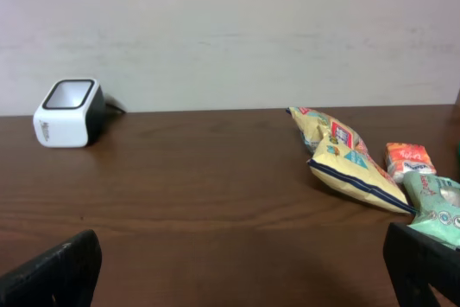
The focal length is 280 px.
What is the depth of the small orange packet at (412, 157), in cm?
41.7
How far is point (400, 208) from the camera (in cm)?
32.5
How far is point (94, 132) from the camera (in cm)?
49.6
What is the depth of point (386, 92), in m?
0.62
